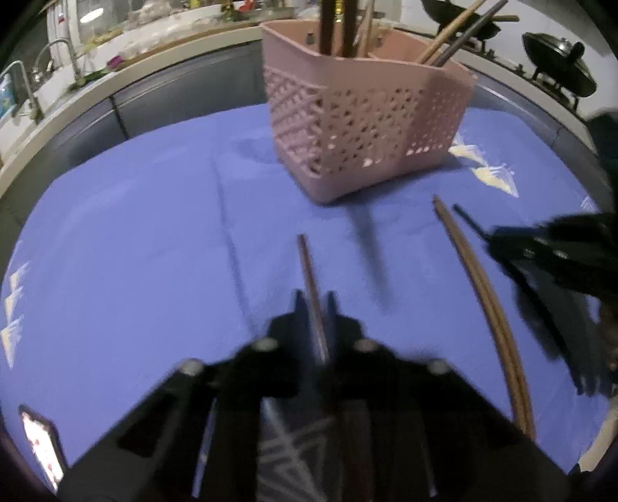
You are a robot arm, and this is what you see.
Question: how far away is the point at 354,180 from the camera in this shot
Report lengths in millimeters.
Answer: approximately 163 millimeters

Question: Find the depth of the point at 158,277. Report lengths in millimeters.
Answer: approximately 133 millimeters

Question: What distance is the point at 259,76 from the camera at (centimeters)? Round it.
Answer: approximately 53 centimeters

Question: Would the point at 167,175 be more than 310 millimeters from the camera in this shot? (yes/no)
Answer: no

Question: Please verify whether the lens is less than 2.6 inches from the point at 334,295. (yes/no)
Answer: no

